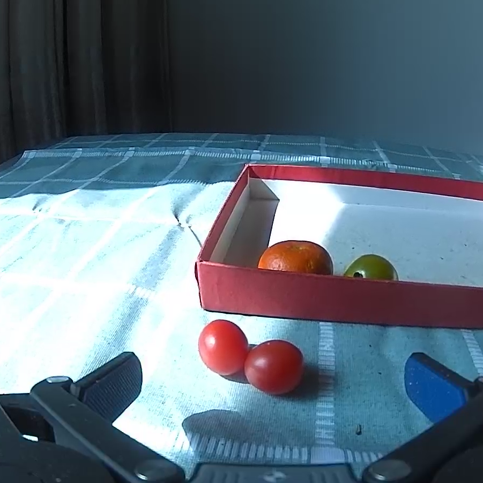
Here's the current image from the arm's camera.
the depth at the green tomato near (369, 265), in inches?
9 inches
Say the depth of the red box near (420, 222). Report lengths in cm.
36 centimetres
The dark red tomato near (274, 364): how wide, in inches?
1 inch
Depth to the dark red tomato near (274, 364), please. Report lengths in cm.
18 centimetres
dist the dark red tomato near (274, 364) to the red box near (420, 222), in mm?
241 millimetres
